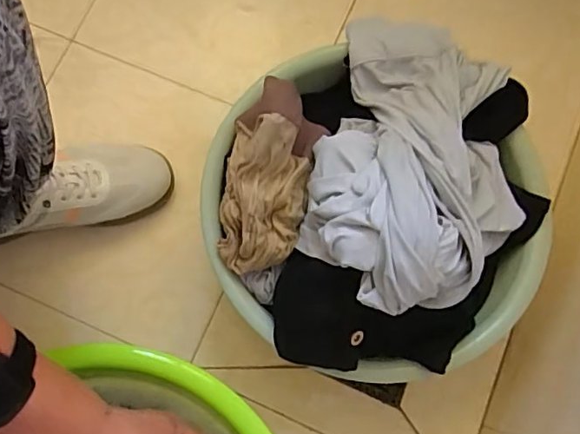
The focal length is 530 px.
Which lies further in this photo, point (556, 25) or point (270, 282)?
point (556, 25)

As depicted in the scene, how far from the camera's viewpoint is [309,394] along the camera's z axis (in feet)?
1.86

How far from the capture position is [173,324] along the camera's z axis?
56.8cm

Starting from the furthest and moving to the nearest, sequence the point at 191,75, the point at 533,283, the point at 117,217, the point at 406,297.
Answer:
1. the point at 191,75
2. the point at 117,217
3. the point at 533,283
4. the point at 406,297

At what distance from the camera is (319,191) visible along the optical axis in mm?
424

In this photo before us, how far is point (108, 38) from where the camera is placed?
64.1 centimetres

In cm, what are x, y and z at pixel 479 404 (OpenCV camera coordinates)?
(19.4, 19.4, 57.2)

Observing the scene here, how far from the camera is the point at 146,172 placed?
22.37 inches

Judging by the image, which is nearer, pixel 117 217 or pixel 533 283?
pixel 533 283

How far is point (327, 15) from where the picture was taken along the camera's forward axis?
0.68m

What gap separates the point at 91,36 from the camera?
25.28 inches

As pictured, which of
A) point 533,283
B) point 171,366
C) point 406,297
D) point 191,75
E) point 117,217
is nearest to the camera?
point 406,297

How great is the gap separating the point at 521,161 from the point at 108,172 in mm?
407

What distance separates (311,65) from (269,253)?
195 millimetres

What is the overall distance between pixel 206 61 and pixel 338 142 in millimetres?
279

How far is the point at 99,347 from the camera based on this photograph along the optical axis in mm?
444

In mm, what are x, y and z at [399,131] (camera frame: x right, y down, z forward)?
(90, -71, 460)

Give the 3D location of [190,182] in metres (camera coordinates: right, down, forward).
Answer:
(-0.118, -0.040, 0.617)

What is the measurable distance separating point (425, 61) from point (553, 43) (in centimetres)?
27.8

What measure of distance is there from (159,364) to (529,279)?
332mm

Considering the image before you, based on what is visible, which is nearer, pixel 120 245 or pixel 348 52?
pixel 348 52

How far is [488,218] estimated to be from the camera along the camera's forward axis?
0.48 metres
